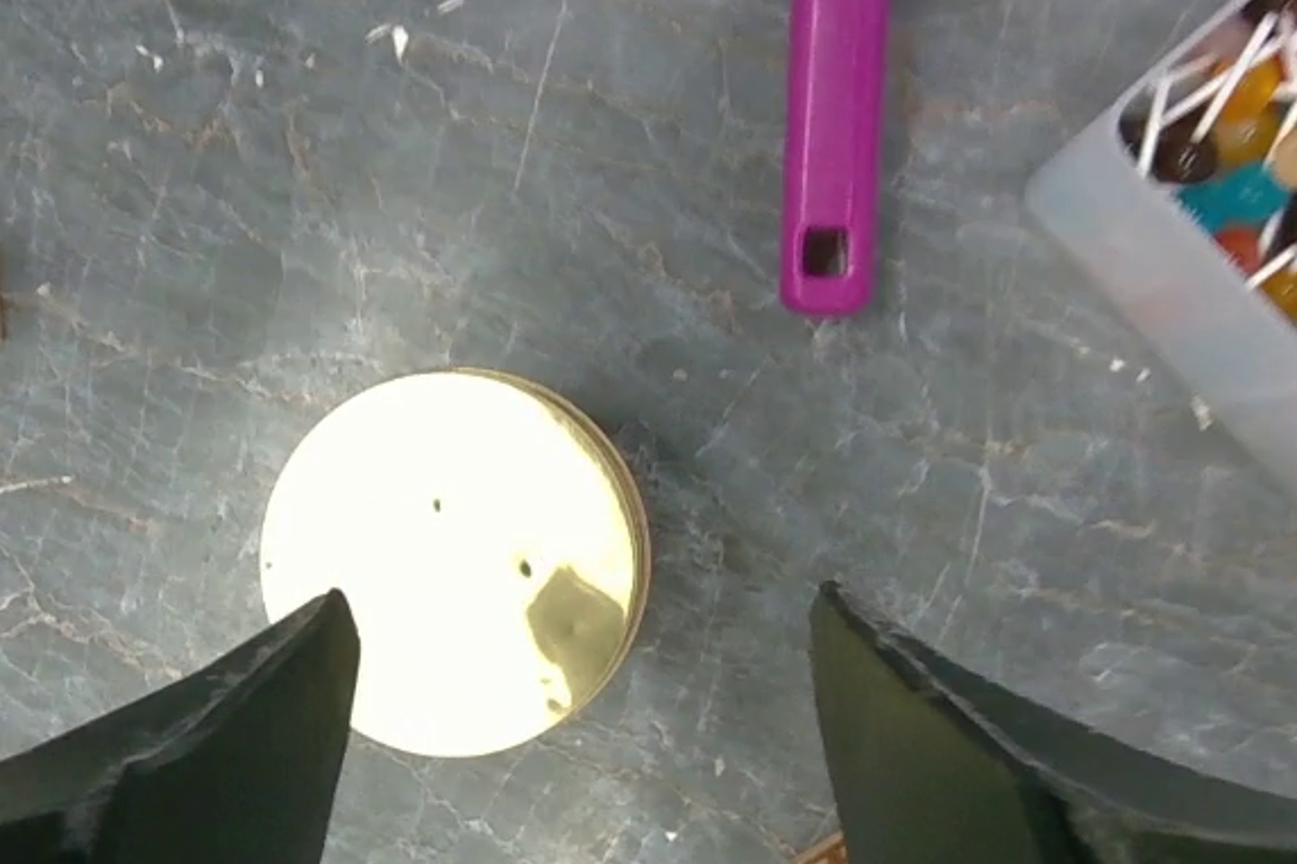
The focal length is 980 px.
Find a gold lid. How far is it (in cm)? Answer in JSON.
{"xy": [454, 509], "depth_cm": 21.0}
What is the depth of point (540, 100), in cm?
27.0
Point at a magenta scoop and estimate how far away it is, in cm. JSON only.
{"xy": [828, 69], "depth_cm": 23.0}
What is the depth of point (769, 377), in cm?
26.7
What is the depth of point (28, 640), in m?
0.29
